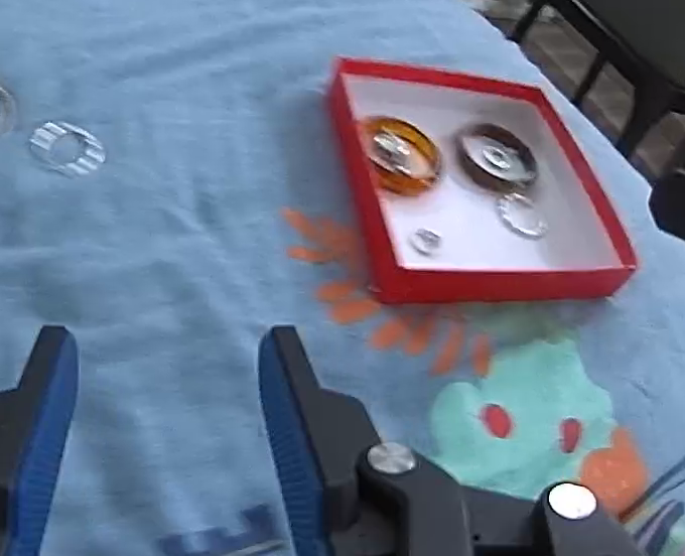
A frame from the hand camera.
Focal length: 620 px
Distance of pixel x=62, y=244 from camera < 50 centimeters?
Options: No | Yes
Yes
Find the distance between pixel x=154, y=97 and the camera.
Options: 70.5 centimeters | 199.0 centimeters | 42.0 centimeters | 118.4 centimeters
42.0 centimeters
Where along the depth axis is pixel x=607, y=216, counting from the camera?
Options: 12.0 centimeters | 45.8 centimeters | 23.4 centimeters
45.8 centimeters
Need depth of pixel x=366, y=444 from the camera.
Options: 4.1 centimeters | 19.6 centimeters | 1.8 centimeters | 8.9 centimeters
8.9 centimeters
